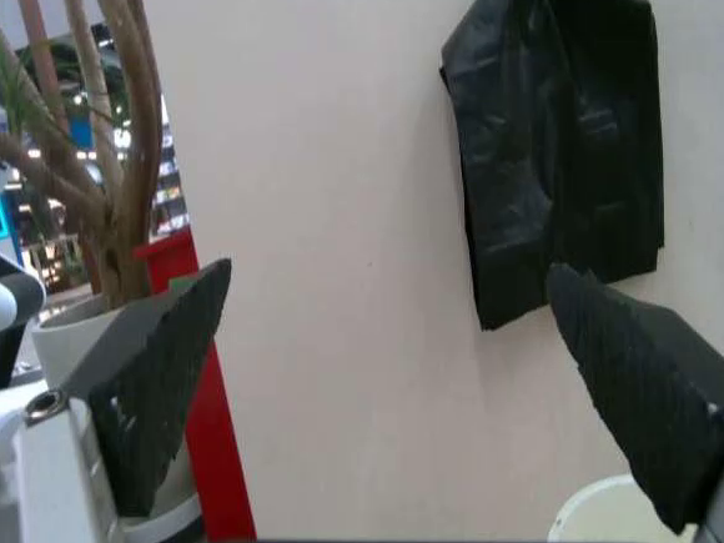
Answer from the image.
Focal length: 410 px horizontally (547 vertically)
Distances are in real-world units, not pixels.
How far would I have to move to get from the spot at 376,464 to the spot at 405,493 in a straight line? 7 centimeters
Report the point-to-point distance between the spot at 200,513 and the spot at 708,90. 114 centimeters
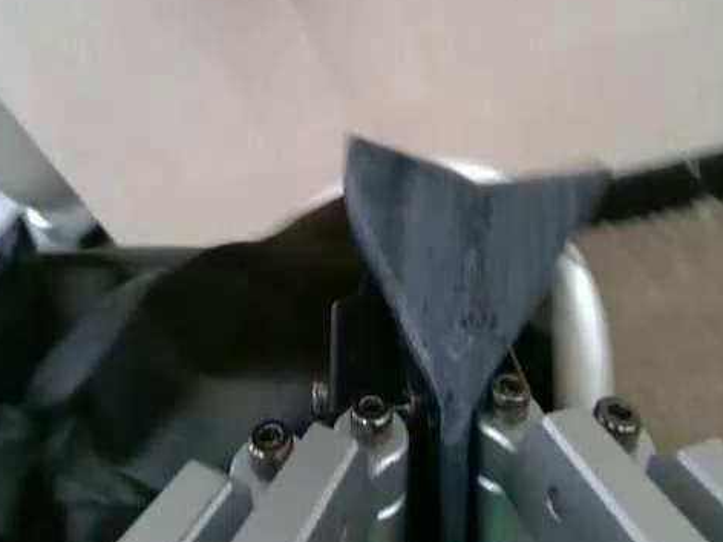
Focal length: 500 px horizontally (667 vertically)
How far would I have to move to get from the spot at 117,51 to the spot at 717,319 in a straight line? 67 centimeters
Report the point-to-point distance between the spot at 261,29 and the spot at 328,111. 10 centimeters
